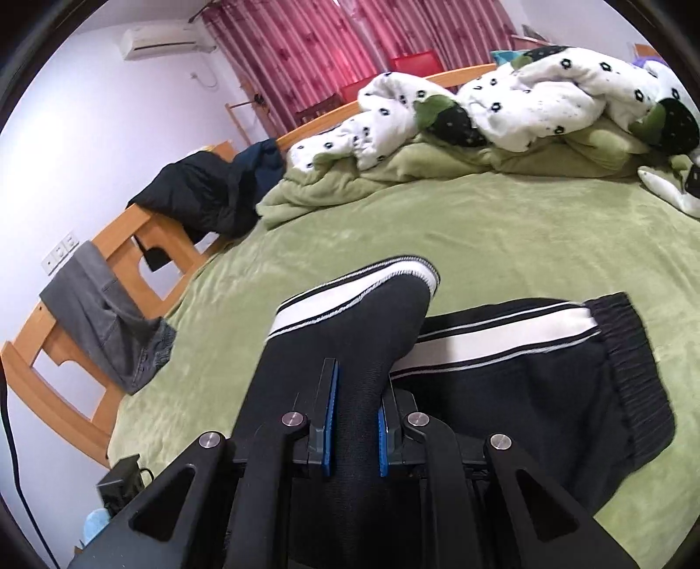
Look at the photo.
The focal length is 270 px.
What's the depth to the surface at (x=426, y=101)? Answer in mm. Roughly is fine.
About 502 mm
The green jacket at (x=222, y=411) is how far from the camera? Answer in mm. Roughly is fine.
I can't spot any green jacket.
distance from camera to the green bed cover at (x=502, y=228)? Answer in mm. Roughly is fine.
About 374 mm
